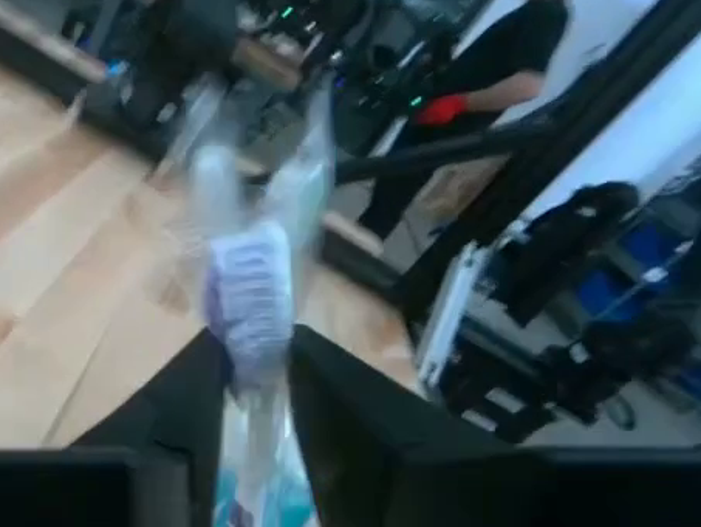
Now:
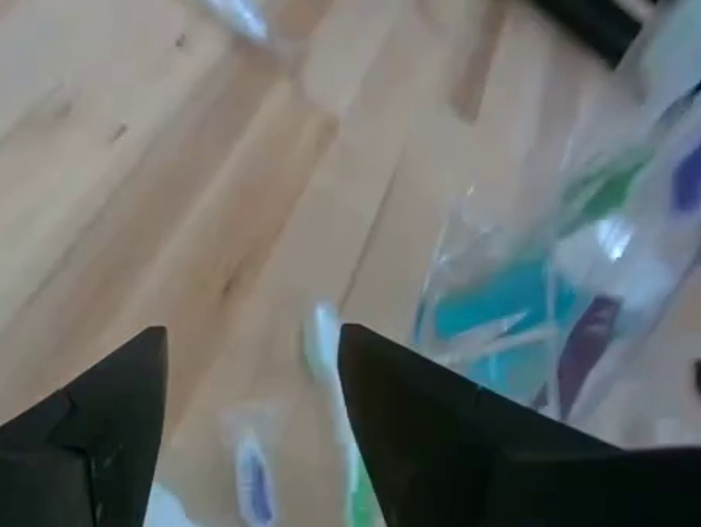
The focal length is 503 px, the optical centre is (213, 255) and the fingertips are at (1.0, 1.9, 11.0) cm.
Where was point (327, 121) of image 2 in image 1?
[0, 321]
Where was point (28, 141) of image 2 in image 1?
out of view
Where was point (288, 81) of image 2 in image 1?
out of view
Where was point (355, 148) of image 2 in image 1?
[33, 345]
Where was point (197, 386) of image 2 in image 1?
out of view
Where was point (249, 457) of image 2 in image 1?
out of view
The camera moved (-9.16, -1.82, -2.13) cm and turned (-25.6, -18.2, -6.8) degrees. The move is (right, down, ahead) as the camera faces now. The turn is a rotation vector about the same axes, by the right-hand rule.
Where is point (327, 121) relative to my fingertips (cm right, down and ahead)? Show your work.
Same point in image 1: (0, 321)
Lens distortion: small
Corrected for the turn = (0, 321) rotated by (25.6, 18.2, 6.8) degrees = (175, 77)
Parallax in x = 175 - 327 = -152 px
Pixels from centre = 175 - 213 = -38 px
Depth = (focal length · move right - pixels from centre · move ahead) / parallax = (503 · (-9.16) - (-38) · (-2.13)) / (-152) = (-4607.48 - 80.94) / (-152) = -4688.42 / (-152) = 30.8 cm
Right of the camera = (x - centre x) · depth / focal length = (327 - 213) · 30.8 / 503 = 7.0 cm
Down from the camera = (y - centre y) · depth / focal length = (121 - 255) · 30.8 / 503 = -8.2 cm
From the fingertips = (right, down, depth) - fingertips = (7.0, -8.2, 30.8) - (1.0, 1.9, 11.0) = (6.0, -10.1, 19.8) cm
Would the fingertips close on that exact spot? no
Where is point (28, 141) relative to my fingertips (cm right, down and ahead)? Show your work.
Same point in image 1: out of view, so can't triangulate
Depth by eye ≈ 22.5 cm
Right of the camera = (x - centre x) · depth / focal length = (28 - 213) · 22.5 / 503 = -8.3 cm
Down from the camera = (y - centre y) · depth / focal length = (141 - 255) · 22.5 / 503 = -5.1 cm
From the fingertips = (right, down, depth) - fingertips = (-8.3, -5.1, 22.5) - (1.0, 1.9, 11.0) = (-9.3, -7.0, 11.5) cm
Would the fingertips close on that exact spot? no
